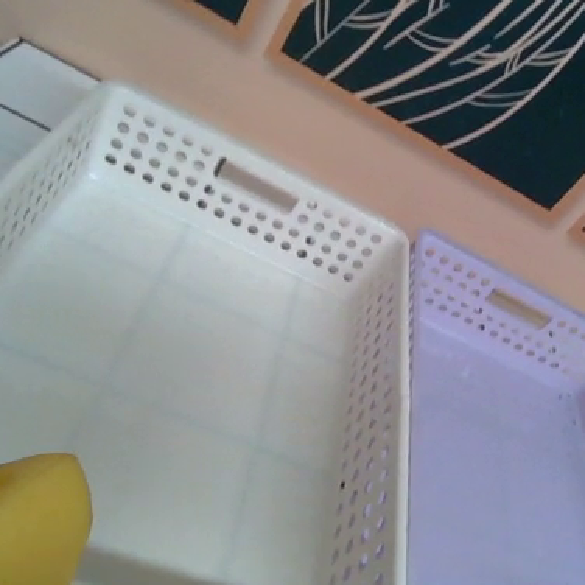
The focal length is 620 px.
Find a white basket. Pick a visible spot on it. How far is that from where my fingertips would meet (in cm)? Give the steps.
Where the fingertips would meet: pixel (392, 485), depth ≈ 9.4 cm
White basket: pixel (162, 308), depth ≈ 41.9 cm
Forward = object depth − fingertip depth = 41.9 − 9.4 = 32.5 cm
Right of the fingertips ≈ -15.1 cm
Down from the fingertips ≈ -0.2 cm
Distance = √(forward² + right² + down²) = √(32.5² + (-15.1)² + (-0.2)²) = 35.8 cm
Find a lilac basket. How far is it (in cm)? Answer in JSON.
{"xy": [549, 500], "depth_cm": 49.8}
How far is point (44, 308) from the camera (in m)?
0.37
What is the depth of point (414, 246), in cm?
50.4
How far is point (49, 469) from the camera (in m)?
0.09
